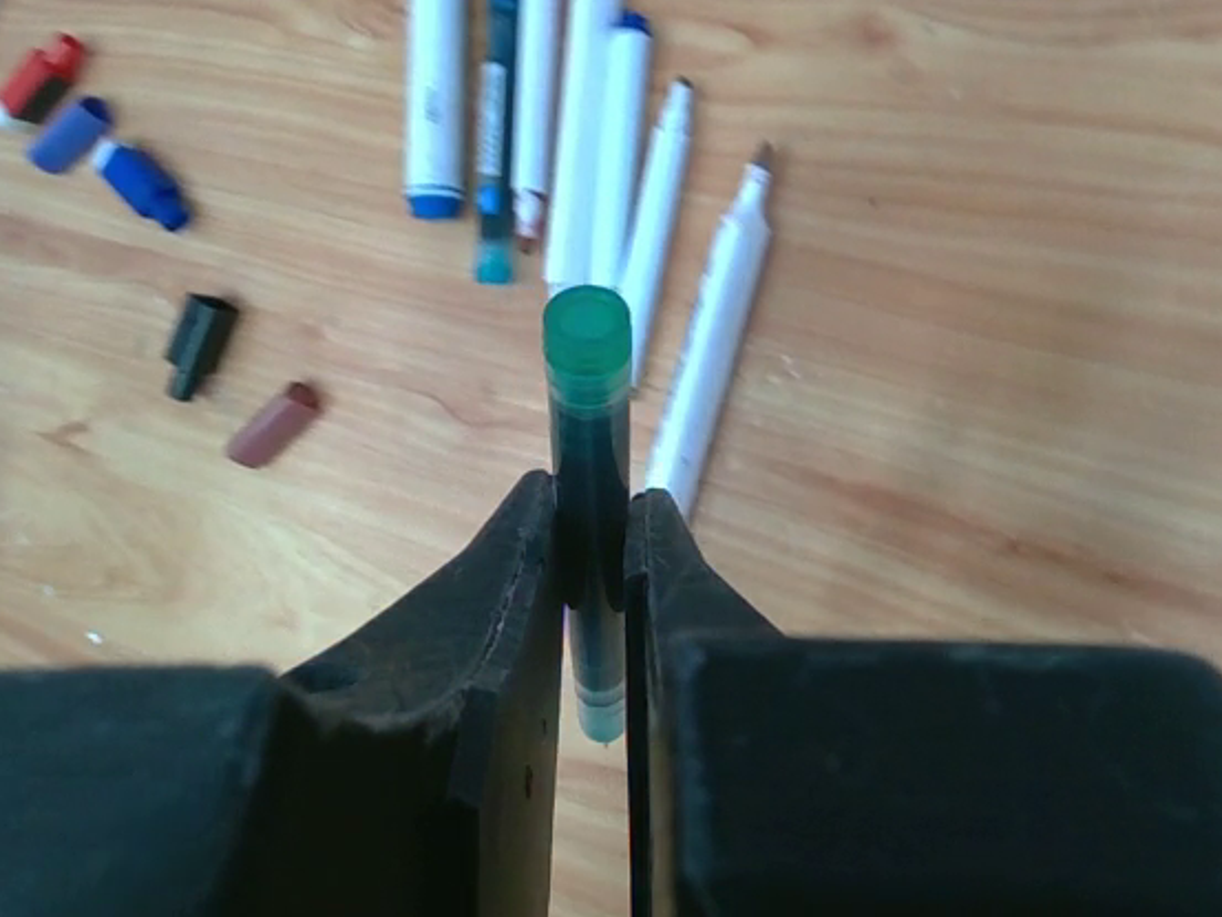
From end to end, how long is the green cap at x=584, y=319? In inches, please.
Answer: 0.6
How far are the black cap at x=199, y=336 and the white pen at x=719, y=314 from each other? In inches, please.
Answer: 6.5
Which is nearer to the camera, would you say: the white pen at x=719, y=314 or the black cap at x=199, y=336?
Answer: white pen
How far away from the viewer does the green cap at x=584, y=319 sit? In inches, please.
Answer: 4.2
